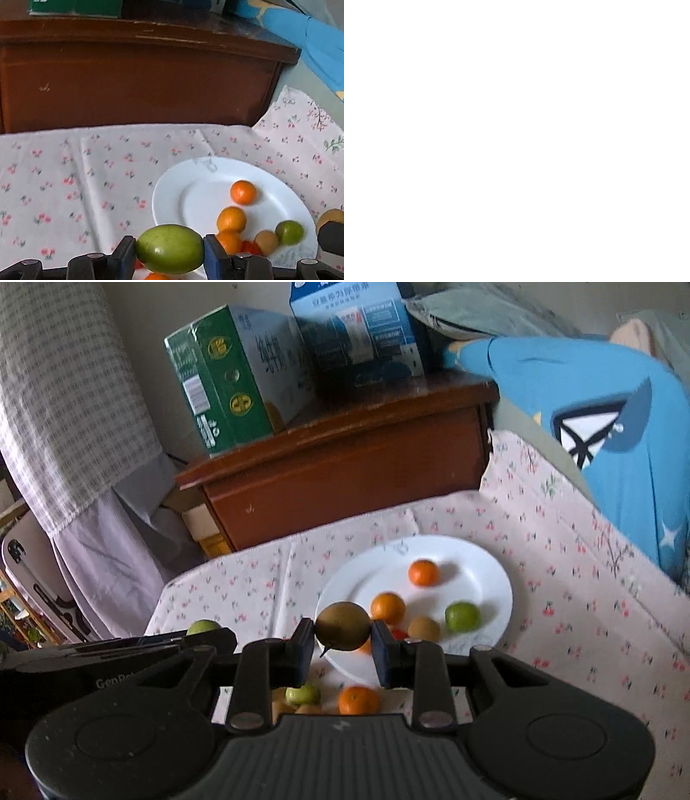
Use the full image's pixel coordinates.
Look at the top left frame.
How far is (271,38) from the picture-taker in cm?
47.7

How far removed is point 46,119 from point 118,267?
1.131 feet

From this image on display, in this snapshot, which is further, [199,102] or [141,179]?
[199,102]

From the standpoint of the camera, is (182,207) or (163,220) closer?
(163,220)

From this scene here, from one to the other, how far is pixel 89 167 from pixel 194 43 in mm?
214

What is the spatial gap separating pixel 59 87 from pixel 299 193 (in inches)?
14.62

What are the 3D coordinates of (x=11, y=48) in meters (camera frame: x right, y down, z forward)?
(-0.198, -0.118, 0.326)

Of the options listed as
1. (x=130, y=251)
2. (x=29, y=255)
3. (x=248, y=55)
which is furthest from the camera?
(x=248, y=55)

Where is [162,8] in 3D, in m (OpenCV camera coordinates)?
(-0.016, -0.225, 0.484)

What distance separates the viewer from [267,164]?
1.511 ft

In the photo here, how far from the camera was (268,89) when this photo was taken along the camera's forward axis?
0.52m

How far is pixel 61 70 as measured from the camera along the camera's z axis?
0.37m

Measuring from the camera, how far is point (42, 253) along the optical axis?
9.87 inches

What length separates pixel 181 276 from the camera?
264 millimetres

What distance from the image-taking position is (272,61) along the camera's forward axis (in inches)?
19.01

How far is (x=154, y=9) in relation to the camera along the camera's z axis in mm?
466

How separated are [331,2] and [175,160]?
87.9 cm

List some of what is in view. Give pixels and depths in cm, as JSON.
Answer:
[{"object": "brown wooden cabinet", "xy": [131, 80], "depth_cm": 41.5}, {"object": "green oval fruit", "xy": [170, 248], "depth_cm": 13.8}]
